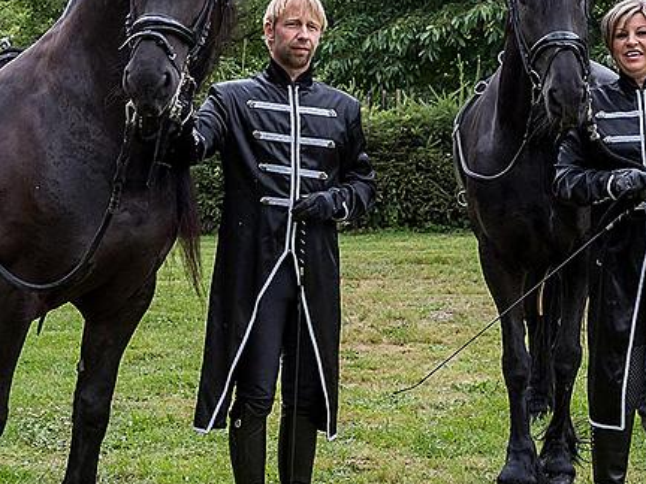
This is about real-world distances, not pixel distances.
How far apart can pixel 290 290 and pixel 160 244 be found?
543 millimetres

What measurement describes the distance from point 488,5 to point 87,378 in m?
13.3

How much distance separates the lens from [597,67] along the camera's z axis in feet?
21.2

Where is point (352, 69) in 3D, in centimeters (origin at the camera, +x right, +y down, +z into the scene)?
(43, -254, 1893)

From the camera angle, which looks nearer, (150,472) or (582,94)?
(582,94)

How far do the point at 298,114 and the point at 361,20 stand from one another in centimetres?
1468

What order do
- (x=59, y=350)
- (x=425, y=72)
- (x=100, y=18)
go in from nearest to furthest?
1. (x=100, y=18)
2. (x=59, y=350)
3. (x=425, y=72)

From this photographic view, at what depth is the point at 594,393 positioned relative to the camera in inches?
194

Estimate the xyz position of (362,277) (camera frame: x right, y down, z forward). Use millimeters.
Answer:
(398, 354, 13084)

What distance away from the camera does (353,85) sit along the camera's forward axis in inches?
733

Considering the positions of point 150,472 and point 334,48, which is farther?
point 334,48

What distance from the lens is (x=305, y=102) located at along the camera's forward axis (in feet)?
15.5

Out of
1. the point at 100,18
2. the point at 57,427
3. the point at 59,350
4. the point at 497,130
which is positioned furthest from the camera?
the point at 59,350

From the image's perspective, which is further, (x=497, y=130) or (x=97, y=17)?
(x=497, y=130)

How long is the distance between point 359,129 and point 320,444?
7.49 feet

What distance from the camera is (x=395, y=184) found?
667 inches

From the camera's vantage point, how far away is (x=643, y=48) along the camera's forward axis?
476cm

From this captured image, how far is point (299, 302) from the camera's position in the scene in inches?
186

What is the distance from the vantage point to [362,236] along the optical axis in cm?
1642

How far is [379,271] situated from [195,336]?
402 centimetres

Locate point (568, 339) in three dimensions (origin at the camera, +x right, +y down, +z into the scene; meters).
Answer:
(1.08, 0.43, 5.72)

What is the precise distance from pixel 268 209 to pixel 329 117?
42 centimetres

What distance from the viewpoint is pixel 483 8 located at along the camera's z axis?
55.9 ft
